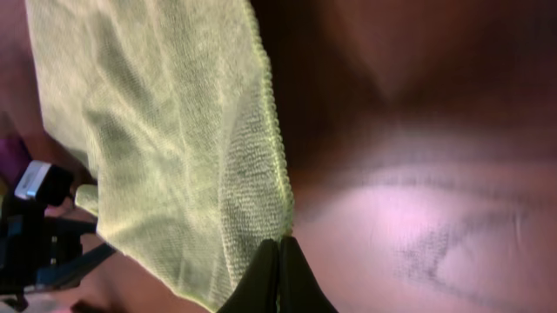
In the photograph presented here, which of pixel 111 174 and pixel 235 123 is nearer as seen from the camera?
pixel 235 123

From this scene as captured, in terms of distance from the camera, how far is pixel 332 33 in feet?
0.375

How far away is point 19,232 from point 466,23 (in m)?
0.359

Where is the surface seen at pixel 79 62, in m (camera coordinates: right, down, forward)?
(-0.160, -0.076, 0.228)

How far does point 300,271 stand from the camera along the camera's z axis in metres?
0.072

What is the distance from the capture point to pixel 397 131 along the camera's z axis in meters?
0.114

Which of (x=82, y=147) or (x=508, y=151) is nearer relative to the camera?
(x=508, y=151)

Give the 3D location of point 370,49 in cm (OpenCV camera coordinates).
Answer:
(3.7, -4.1, 10.9)

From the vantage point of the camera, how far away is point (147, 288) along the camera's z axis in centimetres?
33.8

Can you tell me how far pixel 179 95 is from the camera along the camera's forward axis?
0.167m

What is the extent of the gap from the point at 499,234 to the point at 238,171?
0.352 feet

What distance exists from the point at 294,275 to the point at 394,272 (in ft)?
0.300

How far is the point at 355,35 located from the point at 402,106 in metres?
0.033

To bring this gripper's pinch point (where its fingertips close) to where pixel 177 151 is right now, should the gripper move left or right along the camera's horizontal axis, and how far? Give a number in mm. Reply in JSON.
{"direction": "left", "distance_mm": 67}

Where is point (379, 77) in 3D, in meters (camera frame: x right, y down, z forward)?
(0.041, -0.030, 0.111)

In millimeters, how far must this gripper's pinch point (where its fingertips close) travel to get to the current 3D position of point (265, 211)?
30

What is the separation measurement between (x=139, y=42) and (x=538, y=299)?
235 mm

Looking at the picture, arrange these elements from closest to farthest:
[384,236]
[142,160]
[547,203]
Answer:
[547,203] < [384,236] < [142,160]

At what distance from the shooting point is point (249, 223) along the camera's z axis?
0.129 m

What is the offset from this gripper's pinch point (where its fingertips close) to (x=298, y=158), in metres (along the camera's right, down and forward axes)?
(0.012, -0.033, 0.051)

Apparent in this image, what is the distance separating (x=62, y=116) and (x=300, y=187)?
26.3 centimetres

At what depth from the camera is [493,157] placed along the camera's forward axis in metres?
0.099

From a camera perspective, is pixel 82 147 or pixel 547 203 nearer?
pixel 547 203

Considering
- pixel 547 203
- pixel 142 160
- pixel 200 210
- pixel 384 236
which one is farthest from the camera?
pixel 142 160

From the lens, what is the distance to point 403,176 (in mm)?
119

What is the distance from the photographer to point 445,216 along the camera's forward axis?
115 mm

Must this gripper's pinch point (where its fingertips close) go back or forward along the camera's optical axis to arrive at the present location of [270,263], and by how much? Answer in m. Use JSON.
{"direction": "back", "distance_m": 0.018}
